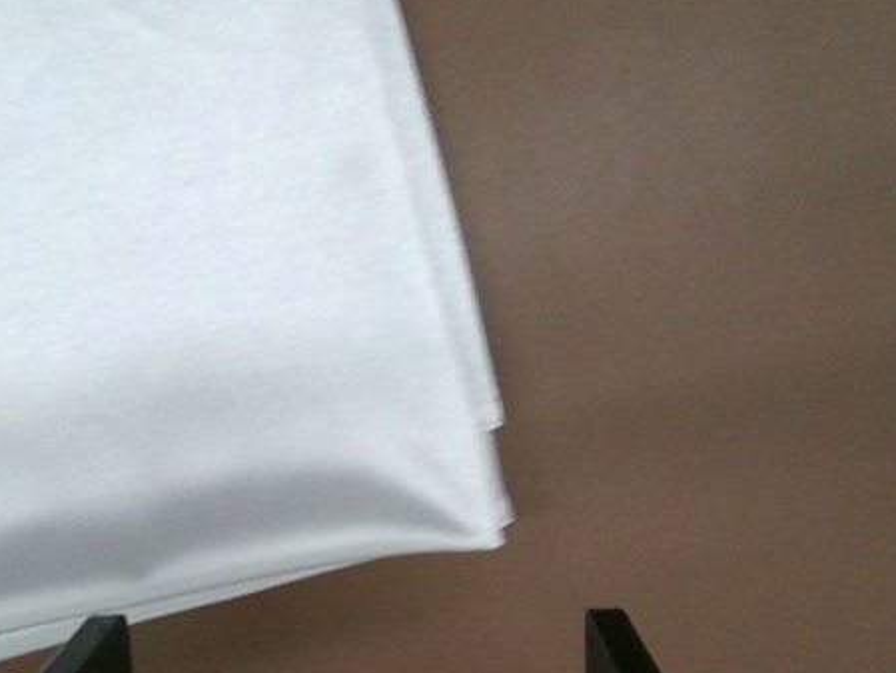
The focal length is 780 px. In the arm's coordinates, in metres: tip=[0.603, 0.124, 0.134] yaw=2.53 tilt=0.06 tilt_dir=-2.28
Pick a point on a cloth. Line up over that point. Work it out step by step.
Cloth: pixel (124, 332)
Spot straight below the gripper: (377, 483)
Gap right in the image ≈ -0.092 m
Gap up in the image ≈ 0.056 m
Image right, in the arm's axes = (cos(yaw), sin(yaw)) = (cos(2.53), sin(2.53)) = (-0.819, 0.574)
Image up, in the arm's axes = (-sin(yaw), cos(yaw)) = (-0.574, -0.819)
Move = gap right × image right + gap up × image up = -0.092 × (-0.819, 0.574) + 0.056 × (-0.574, -0.819) = (0.043, -0.099) m
Goal = tip + move = (0.603, 0.124) + (0.043, -0.099) = (0.646, 0.025) m
Length of the move = √(0.043² + (-0.099)²) = 0.108 m
Lined up already (within 0.02 m)? 0.108 ≥ 0.02, so no
